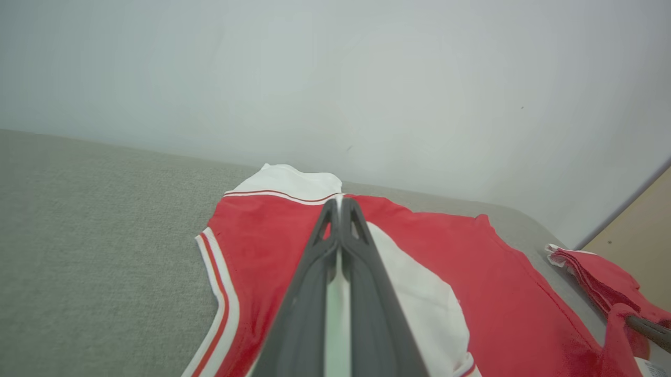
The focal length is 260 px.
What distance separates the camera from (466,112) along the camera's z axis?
569 millimetres

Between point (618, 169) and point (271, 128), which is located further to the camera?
point (618, 169)

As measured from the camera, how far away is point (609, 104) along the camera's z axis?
0.654 meters

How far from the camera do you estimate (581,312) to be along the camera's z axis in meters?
0.340

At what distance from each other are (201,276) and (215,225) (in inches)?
2.19

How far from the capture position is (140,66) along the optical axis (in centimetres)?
38.1

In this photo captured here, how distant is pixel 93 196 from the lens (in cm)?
22.6

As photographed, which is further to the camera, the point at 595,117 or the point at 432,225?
the point at 595,117

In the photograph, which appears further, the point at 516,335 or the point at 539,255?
the point at 539,255

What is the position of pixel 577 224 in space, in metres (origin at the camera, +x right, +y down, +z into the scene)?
(0.978, 0.100, 0.991)

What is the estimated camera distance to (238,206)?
263 mm

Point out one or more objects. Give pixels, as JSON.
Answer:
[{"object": "sleeve", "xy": [419, 293]}]

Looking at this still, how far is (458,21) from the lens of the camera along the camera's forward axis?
45.2 cm

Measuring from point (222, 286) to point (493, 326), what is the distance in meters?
0.266

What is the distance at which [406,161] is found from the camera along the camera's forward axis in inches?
23.97

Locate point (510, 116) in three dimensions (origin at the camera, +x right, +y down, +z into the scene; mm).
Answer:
(423, -203, 604)

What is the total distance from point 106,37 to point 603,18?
94.0cm

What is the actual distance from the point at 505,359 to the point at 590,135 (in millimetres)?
826
